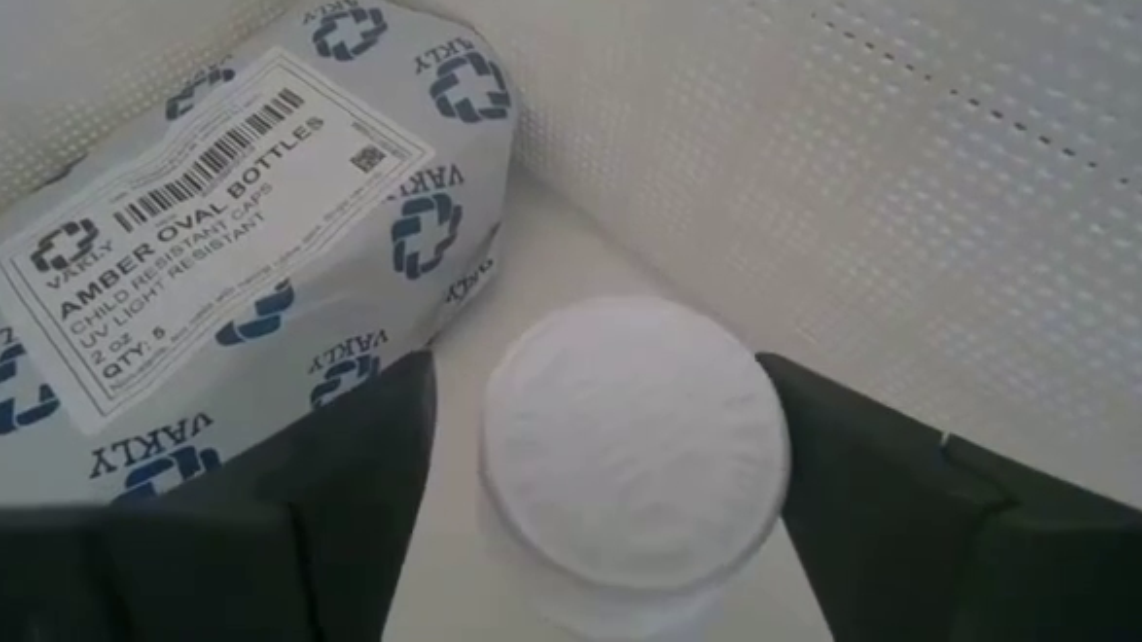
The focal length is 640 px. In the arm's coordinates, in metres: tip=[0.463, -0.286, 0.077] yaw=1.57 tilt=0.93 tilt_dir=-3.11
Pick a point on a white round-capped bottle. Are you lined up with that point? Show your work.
White round-capped bottle: pixel (633, 448)
Spot straight below the gripper: (598, 399)
Gap right in the image ≈ 0.004 m
Gap up in the image ≈ -0.011 m
Image right, in the arm's axes = (cos(yaw), sin(yaw)) = (cos(1.57), sin(1.57)) = (0.001, 1.000)
Image up, in the arm's axes = (-sin(yaw), cos(yaw)) = (-1.000, 0.001)
Move = gap right × image right + gap up × image up = 0.004 × (0.001, 1.000) + (-0.011) × (-1.000, 0.001) = (0.011, 0.004) m
Target = tip + move = (0.463, -0.286) + (0.011, 0.004) = (0.474, -0.282) m
Distance to move = √(0.011² + 0.004²) = 0.012 m
Lined up (within 0.02 m)? 0.012 < 0.02, so yes
